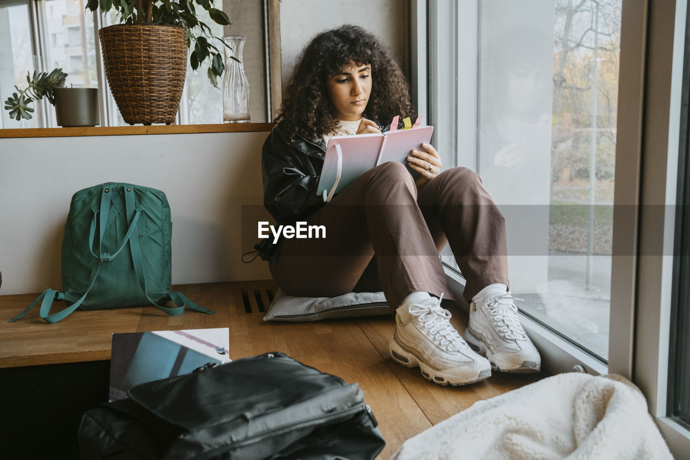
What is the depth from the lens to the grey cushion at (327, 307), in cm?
160.0
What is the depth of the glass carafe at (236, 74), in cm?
201.4
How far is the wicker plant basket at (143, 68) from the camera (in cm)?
187.5
